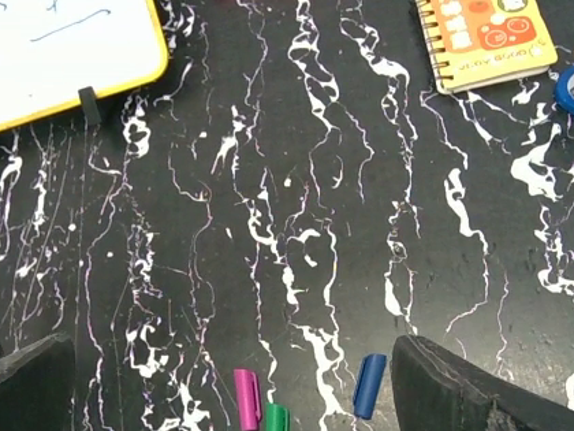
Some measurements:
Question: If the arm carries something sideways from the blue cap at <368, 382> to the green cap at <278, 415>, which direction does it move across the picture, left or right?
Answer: left

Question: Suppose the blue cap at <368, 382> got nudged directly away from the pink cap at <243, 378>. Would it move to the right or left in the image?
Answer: right

